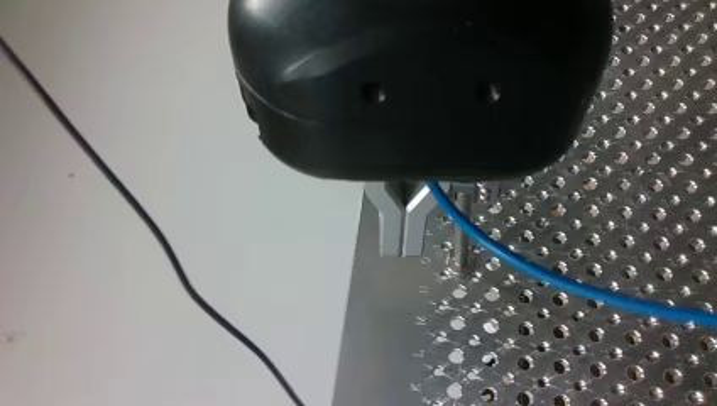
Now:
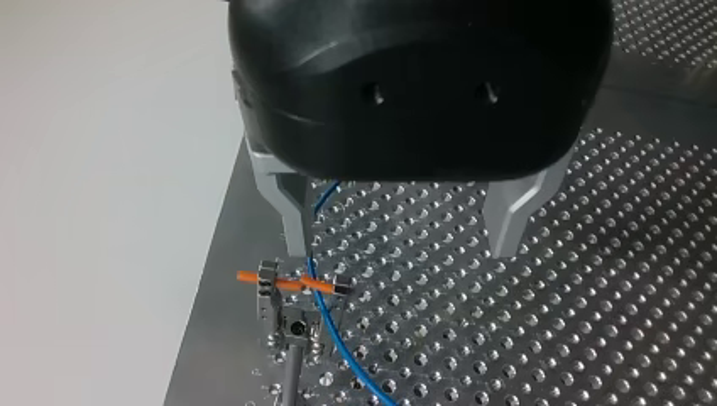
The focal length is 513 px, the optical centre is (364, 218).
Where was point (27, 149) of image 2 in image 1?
[205, 63]
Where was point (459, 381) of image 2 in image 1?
[635, 228]
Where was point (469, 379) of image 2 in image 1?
[646, 226]
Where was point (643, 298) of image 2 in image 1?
out of view
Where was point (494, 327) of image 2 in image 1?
[675, 171]
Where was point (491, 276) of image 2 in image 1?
[669, 118]
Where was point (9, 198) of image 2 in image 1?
[201, 108]
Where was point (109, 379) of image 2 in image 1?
[307, 247]
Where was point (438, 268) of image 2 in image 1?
[606, 117]
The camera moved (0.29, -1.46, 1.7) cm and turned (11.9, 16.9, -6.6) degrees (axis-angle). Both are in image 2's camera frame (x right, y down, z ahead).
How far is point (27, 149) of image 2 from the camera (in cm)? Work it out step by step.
Match in image 1: (205, 63)
Lens distortion: small
Corrected for the turn = (205, 63) rotated by (-11.9, -16.9, 6.6) degrees = (45, 133)
Shift in x = 45 - 27 = 18 px
Pixels from centre = 45 - 364 = -319 px
Depth = (focal length * move right - pixels from centre * move ahead) / shift = (513 * 0.29 - (-319) * 1.7) / 18 = (148.77 - (-542.3)) / 18 = 691.07 / 18 = 38.4 cm
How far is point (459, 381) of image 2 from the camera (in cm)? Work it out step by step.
Match in image 1: (635, 228)
Lens distortion: small
Corrected for the turn = (635, 228) rotated by (-11.9, -16.9, 6.6) degrees = (460, 351)
Shift in y = 351 - 381 = -30 px
Pixels from centre = 351 - 218 = 133 px
Depth = (focal length * move down - pixels from centre * move ahead) / shift = (513 * (-1.46) - 133 * 1.7) / (-30) = (-748.98 - 226.1) / (-30) = -975.08 / (-30) = 32.5 cm
